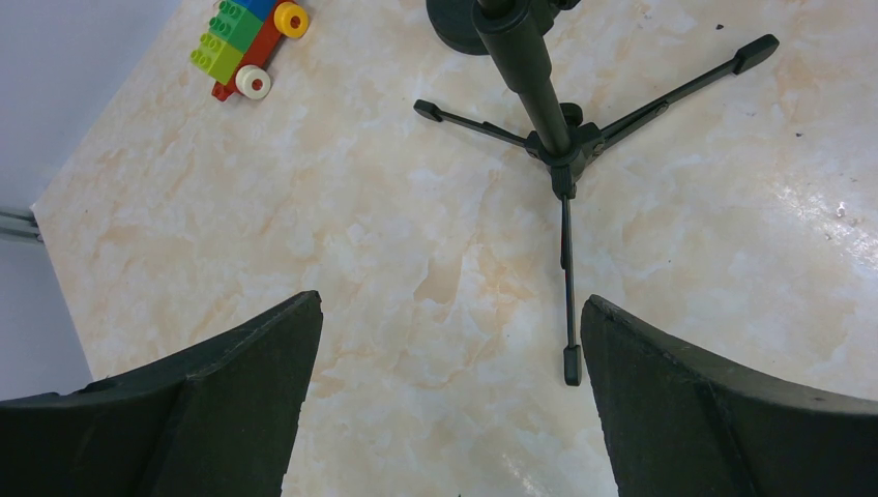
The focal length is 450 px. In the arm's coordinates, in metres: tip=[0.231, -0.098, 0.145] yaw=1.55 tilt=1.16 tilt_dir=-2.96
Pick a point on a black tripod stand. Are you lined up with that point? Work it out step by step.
Black tripod stand: at (568, 142)
Where the gripper would land if lowered vertically: (542, 330)
Error right in the image ≈ 0.031 m
Error up in the image ≈ 0.091 m
Image right, in the arm's axes = (cos(yaw), sin(yaw)) = (cos(1.55), sin(1.55)) = (0.021, 1.000)
Image up, in the arm's axes = (-sin(yaw), cos(yaw)) = (-1.000, 0.021)
Move = error right · image right + error up · image up = 0.031 · (0.021, 1.000) + 0.091 · (-1.000, 0.021) = (-0.090, 0.033) m
Goal = tip + move = (0.231, -0.098) + (-0.090, 0.033) = (0.141, -0.065) m
Distance to move = √((-0.090)² + 0.033²) = 0.096 m
Lined up (within 0.02 m)? 0.096 ≥ 0.02, so no
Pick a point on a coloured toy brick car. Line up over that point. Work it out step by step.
Coloured toy brick car: at (251, 23)
Where the gripper would land if lowered vertically: (542, 330)
Error right in the image ≈ -0.221 m
Error up in the image ≈ 0.259 m
Image right, in the arm's axes = (cos(yaw), sin(yaw)) = (cos(1.55), sin(1.55)) = (0.021, 1.000)
Image up, in the arm's axes = (-sin(yaw), cos(yaw)) = (-1.000, 0.021)
Move = error right · image right + error up · image up = -0.221 · (0.021, 1.000) + 0.259 · (-1.000, 0.021) = (-0.264, -0.216) m
Goal = tip + move = (0.231, -0.098) + (-0.264, -0.216) = (-0.033, -0.314) m
Distance to move = √((-0.264)² + (-0.216)²) = 0.341 m
Lined up before moving (within 0.02 m)? 0.341 ≥ 0.02, so no
